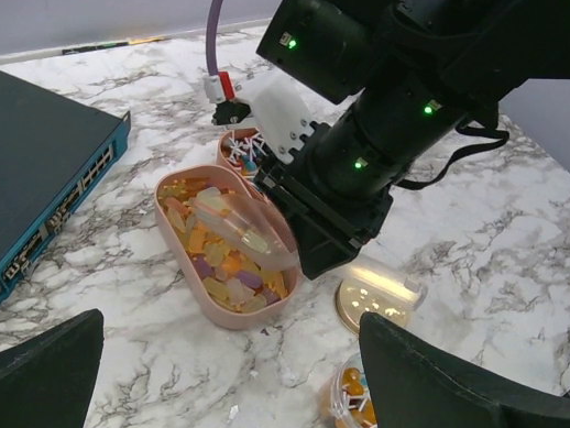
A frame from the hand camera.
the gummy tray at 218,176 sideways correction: 2.9 cm to the left
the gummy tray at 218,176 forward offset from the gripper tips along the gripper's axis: 31.9 cm
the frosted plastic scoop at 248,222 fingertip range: 33.4 cm
